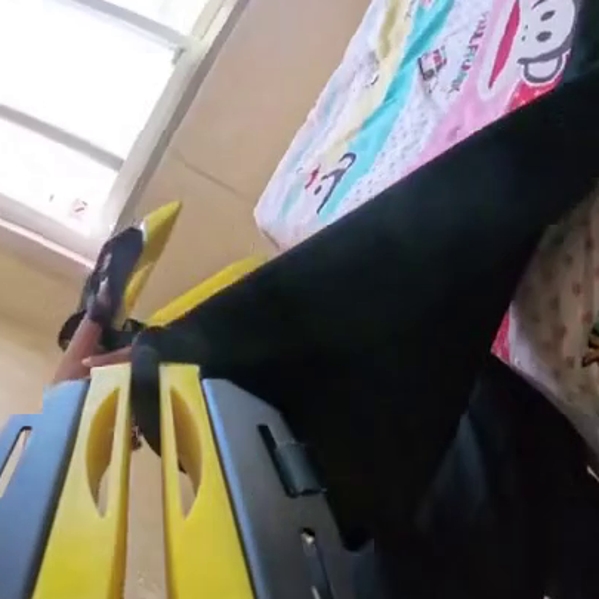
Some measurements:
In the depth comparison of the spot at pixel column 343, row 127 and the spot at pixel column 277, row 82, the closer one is the spot at pixel column 343, row 127.
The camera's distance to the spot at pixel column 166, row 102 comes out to 5.1 feet.
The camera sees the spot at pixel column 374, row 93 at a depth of 2.9 feet.
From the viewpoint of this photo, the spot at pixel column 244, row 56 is 5.0 feet away.
